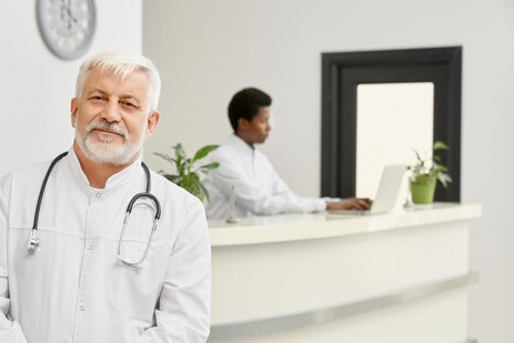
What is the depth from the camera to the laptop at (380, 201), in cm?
483.2
